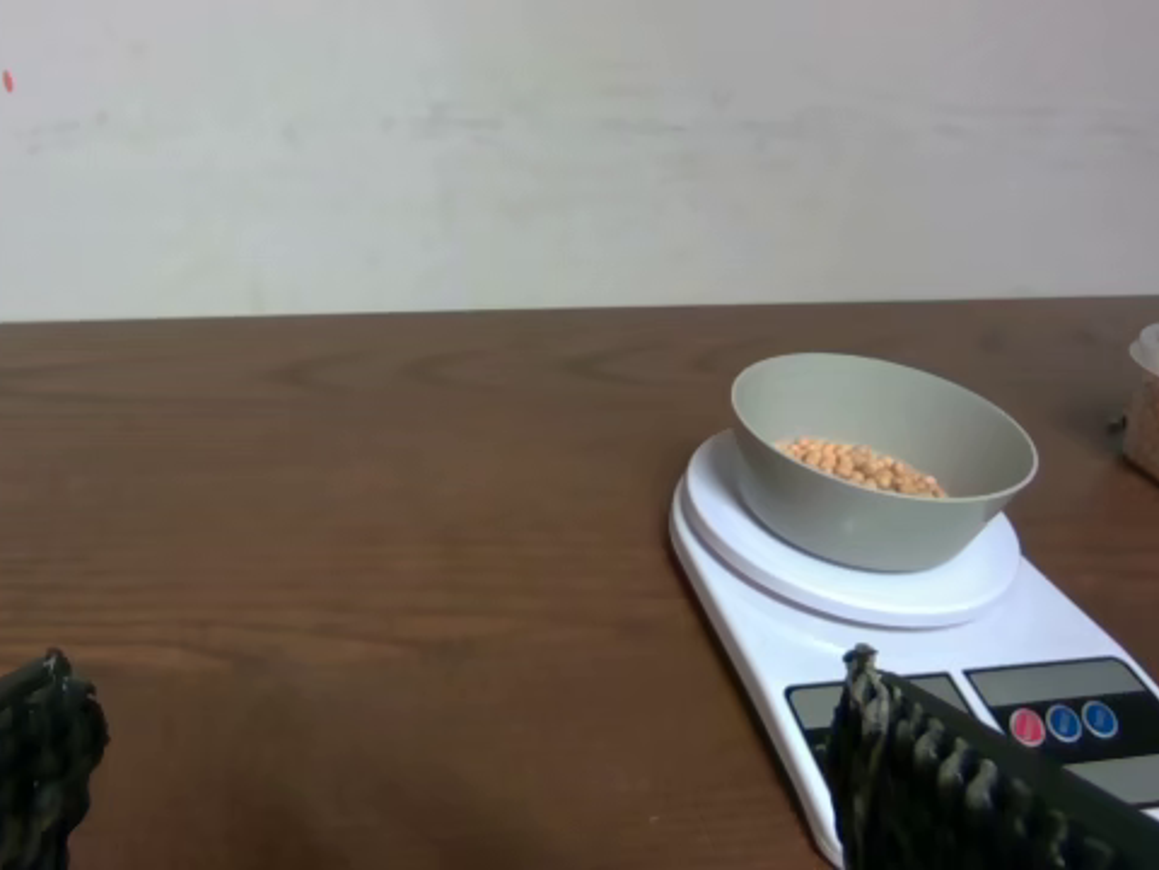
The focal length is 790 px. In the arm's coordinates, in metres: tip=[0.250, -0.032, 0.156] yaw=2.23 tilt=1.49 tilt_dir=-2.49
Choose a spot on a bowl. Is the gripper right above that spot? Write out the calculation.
Bowl: pixel (848, 399)
Where the gripper would land: below the image
Gap right in the image ≈ 0.186 m
Gap up in the image ≈ 0.268 m
Image right, in the arm's axes = (cos(yaw), sin(yaw)) = (cos(2.23), sin(2.23)) = (-0.612, 0.790)
Image up, in the arm's axes = (-sin(yaw), cos(yaw)) = (-0.790, -0.612)
Move = gap right × image right + gap up × image up = 0.186 × (-0.612, 0.790) + 0.268 × (-0.790, -0.612) = (-0.326, -0.017) m
New position = tip + move = (0.250, -0.032) + (-0.326, -0.017) = (-0.076, -0.049) m
Distance to move = √((-0.326)² + (-0.017)²) = 0.326 m
Lined up (within 0.02 m)? 0.326 ≥ 0.02, so no
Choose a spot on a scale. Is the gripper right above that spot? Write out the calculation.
Scale: pixel (974, 627)
Where the gripper would land: below the image
Gap right in the image ≈ 0.205 m
Gap up in the image ≈ 0.162 m
Image right, in the arm's axes = (cos(yaw), sin(yaw)) = (cos(2.23), sin(2.23)) = (-0.612, 0.790)
Image up, in the arm's axes = (-sin(yaw), cos(yaw)) = (-0.790, -0.612)
Move = gap right × image right + gap up × image up = 0.205 × (-0.612, 0.790) + 0.162 × (-0.790, -0.612) = (-0.253, 0.063) m
New position = tip + move = (0.250, -0.032) + (-0.253, 0.063) = (-0.003, 0.031) m
Distance to move = √((-0.253)² + 0.063²) = 0.261 m
Lined up (within 0.02 m)? 0.261 ≥ 0.02, so no
